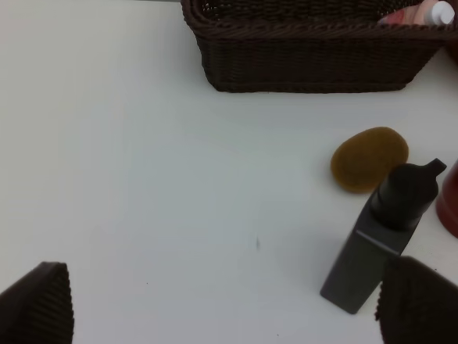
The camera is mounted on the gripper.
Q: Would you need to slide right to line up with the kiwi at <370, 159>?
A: Yes.
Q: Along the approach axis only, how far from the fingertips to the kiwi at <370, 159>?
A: 33.9 centimeters.
